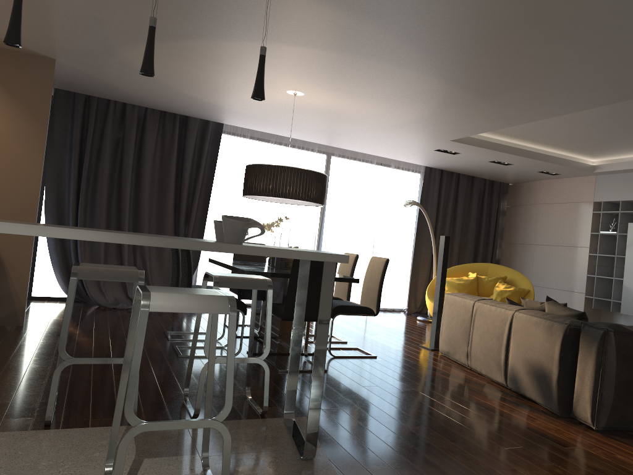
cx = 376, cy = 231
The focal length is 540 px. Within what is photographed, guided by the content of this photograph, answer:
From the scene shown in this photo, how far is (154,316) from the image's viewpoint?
627 centimetres

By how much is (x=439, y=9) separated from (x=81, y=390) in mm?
3161

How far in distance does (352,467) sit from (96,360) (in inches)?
55.2

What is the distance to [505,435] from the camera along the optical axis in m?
3.31

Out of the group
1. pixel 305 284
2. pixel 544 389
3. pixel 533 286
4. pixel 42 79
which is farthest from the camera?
pixel 533 286

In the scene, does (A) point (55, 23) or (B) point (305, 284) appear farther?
(A) point (55, 23)

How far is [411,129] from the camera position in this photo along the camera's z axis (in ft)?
21.3

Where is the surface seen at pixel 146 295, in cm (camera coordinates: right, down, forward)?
(-84, 23, 199)

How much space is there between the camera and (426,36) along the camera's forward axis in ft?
12.0

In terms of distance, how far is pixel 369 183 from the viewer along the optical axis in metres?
9.03

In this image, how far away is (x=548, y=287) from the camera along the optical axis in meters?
8.90

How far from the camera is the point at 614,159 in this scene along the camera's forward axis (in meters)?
7.86

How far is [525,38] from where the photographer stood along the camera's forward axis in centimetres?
353

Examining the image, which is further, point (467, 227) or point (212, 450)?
point (467, 227)

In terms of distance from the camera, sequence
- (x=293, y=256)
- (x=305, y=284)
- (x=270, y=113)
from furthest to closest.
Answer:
(x=270, y=113) > (x=305, y=284) > (x=293, y=256)

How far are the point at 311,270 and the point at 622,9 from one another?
2.78 metres

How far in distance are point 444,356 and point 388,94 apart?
2.72 meters

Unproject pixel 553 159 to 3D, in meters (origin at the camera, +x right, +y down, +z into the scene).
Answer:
(2.51, -1.03, 7.69)

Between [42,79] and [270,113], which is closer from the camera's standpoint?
[42,79]

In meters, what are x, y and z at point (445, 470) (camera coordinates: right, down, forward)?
(0.34, 1.17, 2.66)

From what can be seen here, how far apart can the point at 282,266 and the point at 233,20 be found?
2.19 metres

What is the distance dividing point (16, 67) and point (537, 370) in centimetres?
522

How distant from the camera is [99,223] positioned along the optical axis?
6640mm
